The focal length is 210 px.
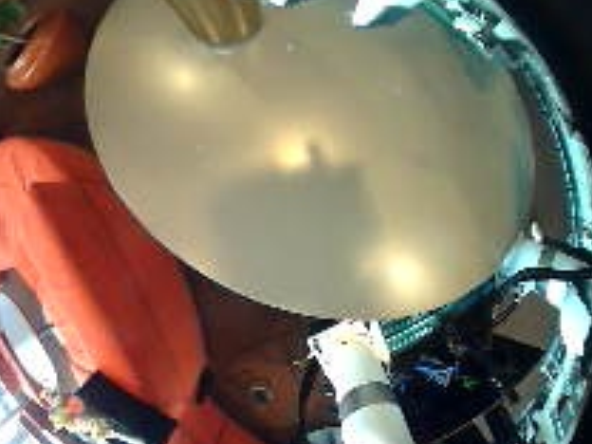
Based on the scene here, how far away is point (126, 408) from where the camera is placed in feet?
1.176

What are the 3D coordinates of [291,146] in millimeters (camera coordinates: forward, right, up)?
(286, -2, 99)

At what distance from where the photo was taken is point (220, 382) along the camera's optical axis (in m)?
1.087

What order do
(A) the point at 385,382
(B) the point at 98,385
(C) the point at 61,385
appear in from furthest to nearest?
(C) the point at 61,385 > (B) the point at 98,385 > (A) the point at 385,382

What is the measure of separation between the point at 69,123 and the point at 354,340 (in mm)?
2028

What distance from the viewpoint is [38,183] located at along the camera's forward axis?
380 millimetres

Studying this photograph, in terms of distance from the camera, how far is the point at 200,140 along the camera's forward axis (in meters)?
0.275

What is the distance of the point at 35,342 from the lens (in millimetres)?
533

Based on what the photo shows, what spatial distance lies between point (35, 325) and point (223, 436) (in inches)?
64.10

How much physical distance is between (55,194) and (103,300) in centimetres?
42.9

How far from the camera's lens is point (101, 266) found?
19.09 inches

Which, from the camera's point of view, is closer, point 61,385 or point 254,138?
point 254,138

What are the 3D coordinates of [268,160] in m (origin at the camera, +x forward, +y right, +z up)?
(0.285, -0.033, 0.082)

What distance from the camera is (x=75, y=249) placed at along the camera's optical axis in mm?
419

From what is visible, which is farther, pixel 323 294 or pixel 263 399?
pixel 263 399

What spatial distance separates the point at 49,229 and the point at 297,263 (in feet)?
2.405

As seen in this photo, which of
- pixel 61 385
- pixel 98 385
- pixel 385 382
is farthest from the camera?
pixel 61 385

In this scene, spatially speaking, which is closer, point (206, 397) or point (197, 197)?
point (197, 197)

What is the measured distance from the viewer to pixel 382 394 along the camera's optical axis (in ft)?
0.789

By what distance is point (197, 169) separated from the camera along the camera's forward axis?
27.8 centimetres

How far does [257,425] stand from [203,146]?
6.082ft

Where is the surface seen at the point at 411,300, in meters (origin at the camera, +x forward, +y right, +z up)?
(0.313, 0.186, -0.109)

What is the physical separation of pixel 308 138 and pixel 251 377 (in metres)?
1.374
